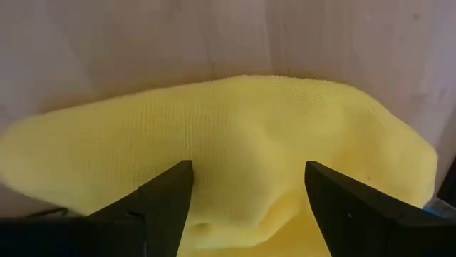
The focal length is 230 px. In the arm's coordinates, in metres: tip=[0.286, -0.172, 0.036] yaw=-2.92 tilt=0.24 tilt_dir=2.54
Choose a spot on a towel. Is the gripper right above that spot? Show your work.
Towel: pixel (235, 157)
Where the gripper would land: (248, 158)
Error right in the picture ≈ -0.006 m
Error up in the picture ≈ 0.000 m
Picture right, in the arm's axes = (cos(yaw), sin(yaw)) = (cos(-2.92), sin(-2.92)) = (-0.976, -0.220)
Picture up, in the arm's axes = (-sin(yaw), cos(yaw)) = (0.220, -0.976)
Move = error right × picture right + error up × picture up = -0.006 × (-0.976, -0.220) + 0.000 × (0.220, -0.976) = (0.006, 0.001) m
New position = tip + move = (0.286, -0.172) + (0.006, 0.001) = (0.292, -0.171) m
Distance to move = √(0.006² + 0.001²) = 0.006 m
Lined up (within 0.02 m)? 0.006 < 0.02, so yes
